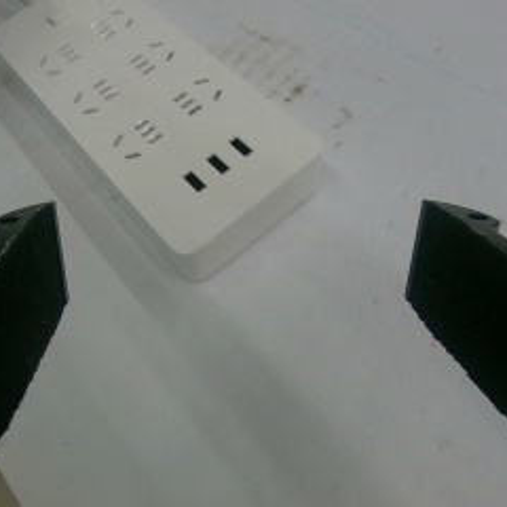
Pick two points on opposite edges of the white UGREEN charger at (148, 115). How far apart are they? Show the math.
Real span ≈ 8.6 cm
Opposite edges: (91, 162), (217, 59)
Span in pixels = √((217 − 91)² + (162 − 59)²) = 163 px
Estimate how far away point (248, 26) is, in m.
0.294
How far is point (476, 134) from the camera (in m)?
0.230
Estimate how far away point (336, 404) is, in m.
0.185
